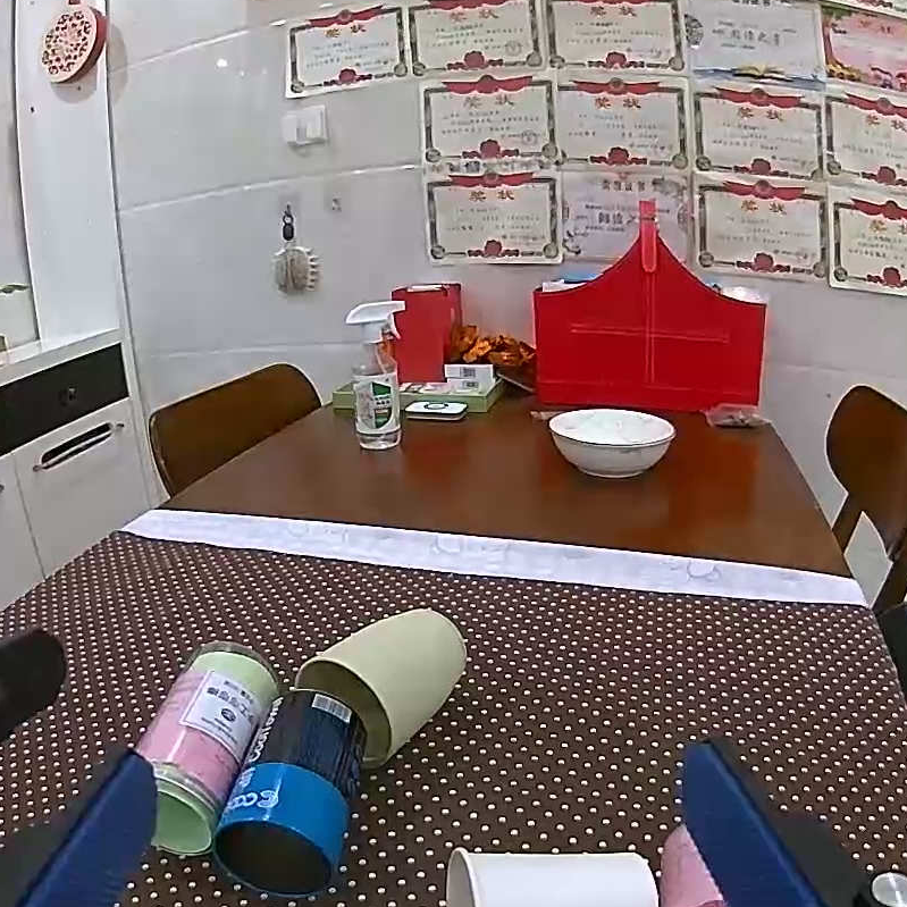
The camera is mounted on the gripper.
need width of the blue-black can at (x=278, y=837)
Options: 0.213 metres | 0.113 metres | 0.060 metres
0.060 metres
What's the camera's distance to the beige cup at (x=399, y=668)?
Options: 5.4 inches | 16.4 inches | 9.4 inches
16.4 inches
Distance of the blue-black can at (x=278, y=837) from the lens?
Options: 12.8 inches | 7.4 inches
12.8 inches
